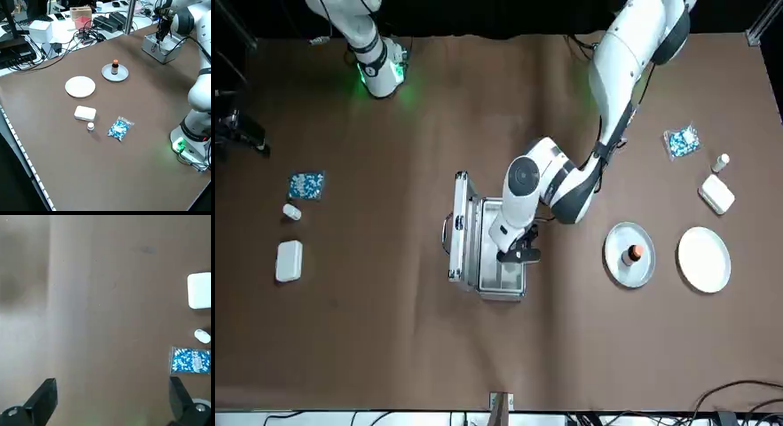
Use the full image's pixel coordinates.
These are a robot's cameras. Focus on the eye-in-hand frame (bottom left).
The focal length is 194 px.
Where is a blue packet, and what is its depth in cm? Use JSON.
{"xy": [191, 360], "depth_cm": 64.7}
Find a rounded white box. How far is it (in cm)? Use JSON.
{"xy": [201, 291], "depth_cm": 59.0}
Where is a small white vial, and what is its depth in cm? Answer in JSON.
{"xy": [203, 336], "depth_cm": 59.6}
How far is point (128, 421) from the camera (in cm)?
69.0
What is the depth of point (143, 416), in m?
0.69
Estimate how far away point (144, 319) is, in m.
0.64
